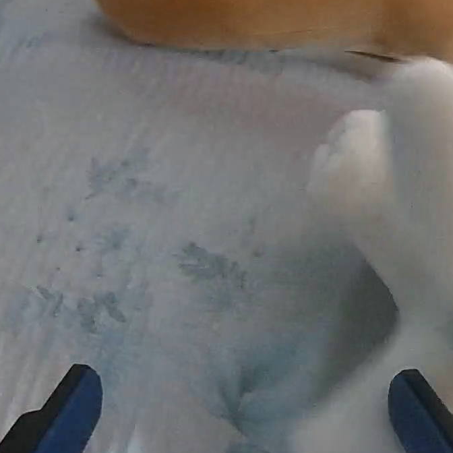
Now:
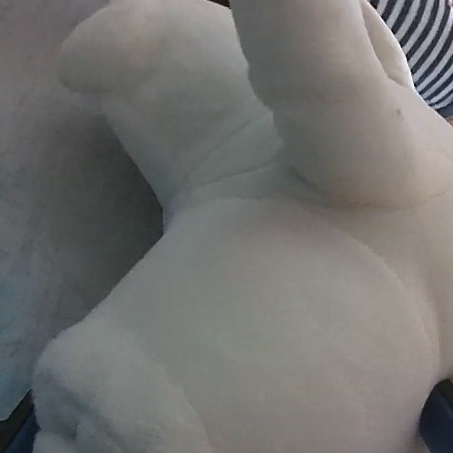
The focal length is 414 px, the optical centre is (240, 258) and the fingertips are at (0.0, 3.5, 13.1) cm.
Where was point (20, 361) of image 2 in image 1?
[313, 389]
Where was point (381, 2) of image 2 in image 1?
out of view
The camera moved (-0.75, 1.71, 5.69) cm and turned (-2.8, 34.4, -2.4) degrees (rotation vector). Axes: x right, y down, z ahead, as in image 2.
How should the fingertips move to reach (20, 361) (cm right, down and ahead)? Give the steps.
Same point in image 1: (313, 389)
Lens distortion: too large to triangulate
Estimated depth: about 11.1 cm
Right of the camera: about -6.7 cm
Down from the camera: about 3.2 cm
From the fingertips = (right, down, depth) - fingertips = (-6.7, 3.2, 11.1) - (0.0, 3.5, 13.1) = (-6.7, -0.3, -2.0) cm
Between the fingers? no
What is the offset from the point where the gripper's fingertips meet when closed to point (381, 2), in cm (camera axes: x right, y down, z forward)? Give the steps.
Same point in image 1: out of view, so can't triangulate
Estimated depth: about 22.4 cm
Right of the camera: about 9.3 cm
Down from the camera: about -16.9 cm
From the fingertips = (right, down, depth) - fingertips = (9.3, -16.9, 22.4) - (0.0, 3.5, 13.1) = (9.3, -20.4, 9.3) cm
Between the fingers? no
